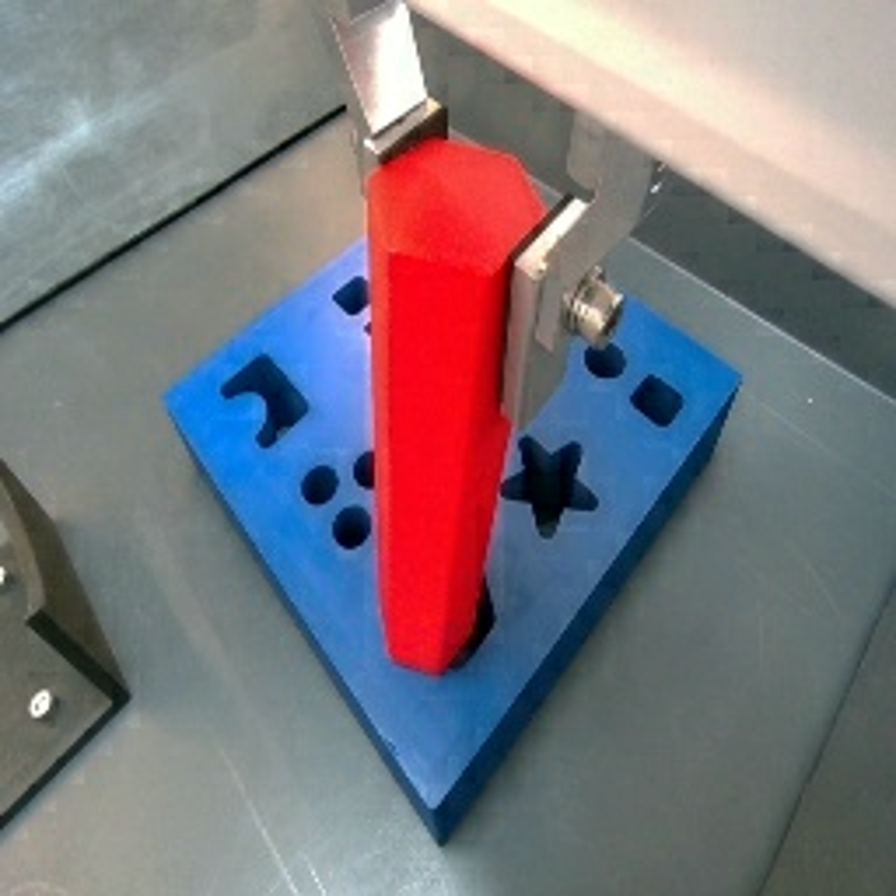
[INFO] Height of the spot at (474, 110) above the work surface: 2 cm
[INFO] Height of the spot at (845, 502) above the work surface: 0 cm
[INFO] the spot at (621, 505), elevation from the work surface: 5 cm
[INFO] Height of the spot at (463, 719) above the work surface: 5 cm
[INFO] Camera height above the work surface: 27 cm
